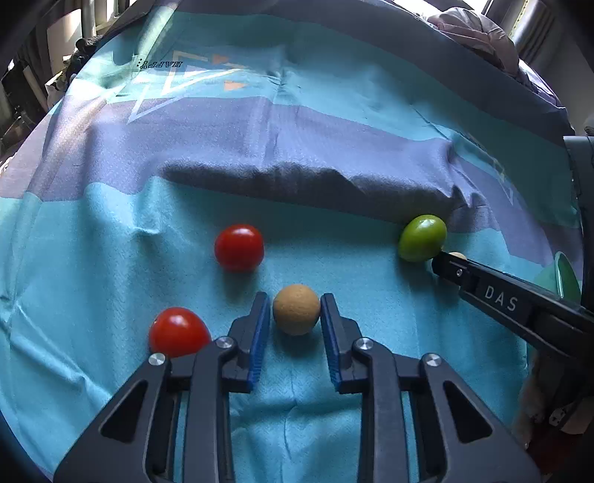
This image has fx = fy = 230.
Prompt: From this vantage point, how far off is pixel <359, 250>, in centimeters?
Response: 15.5

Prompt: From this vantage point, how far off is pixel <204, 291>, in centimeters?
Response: 12.1

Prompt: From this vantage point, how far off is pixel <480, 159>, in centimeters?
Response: 29.9

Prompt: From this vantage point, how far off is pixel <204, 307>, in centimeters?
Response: 11.7

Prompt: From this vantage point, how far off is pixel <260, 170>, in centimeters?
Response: 13.2

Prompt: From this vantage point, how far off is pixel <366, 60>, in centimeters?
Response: 29.8

